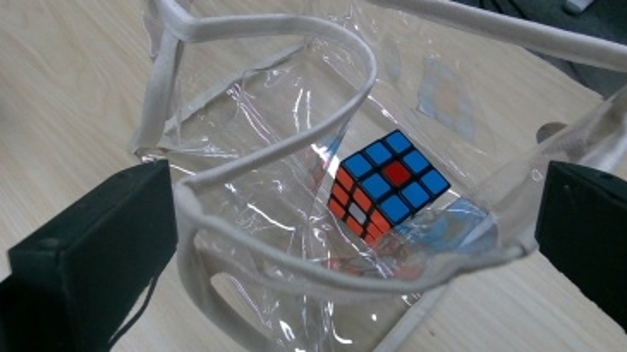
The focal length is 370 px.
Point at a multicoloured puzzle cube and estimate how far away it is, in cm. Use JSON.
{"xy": [389, 182], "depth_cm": 24.8}
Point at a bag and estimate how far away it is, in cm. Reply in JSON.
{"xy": [306, 62], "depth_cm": 37.2}
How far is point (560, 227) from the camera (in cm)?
8.1
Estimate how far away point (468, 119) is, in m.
0.355
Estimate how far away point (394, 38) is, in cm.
40.0
